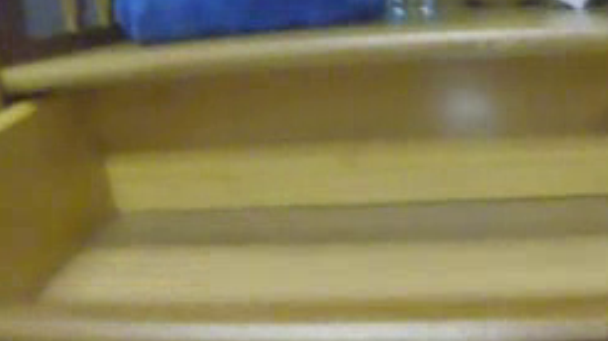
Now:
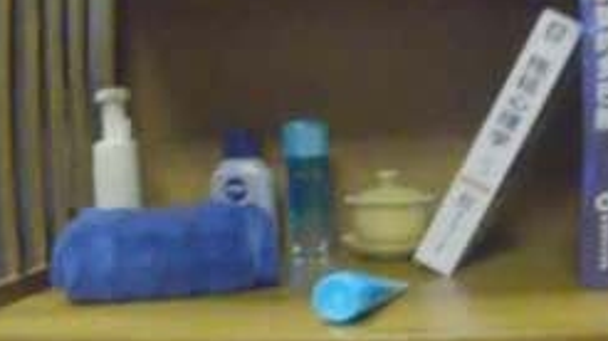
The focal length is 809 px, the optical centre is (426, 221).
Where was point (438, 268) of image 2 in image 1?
[568, 0]
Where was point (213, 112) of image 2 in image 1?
out of view
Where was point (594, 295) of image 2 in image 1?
out of view
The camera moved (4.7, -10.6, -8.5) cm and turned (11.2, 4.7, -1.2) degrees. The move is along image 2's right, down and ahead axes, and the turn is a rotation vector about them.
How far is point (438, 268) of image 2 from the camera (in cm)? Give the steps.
Match in image 1: (568, 0)
Lens distortion: too large to triangulate
Estimated depth ~ 66.4 cm
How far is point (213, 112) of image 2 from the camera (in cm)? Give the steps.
Match in image 1: out of view, so can't triangulate
Estimated depth ~ 81.6 cm
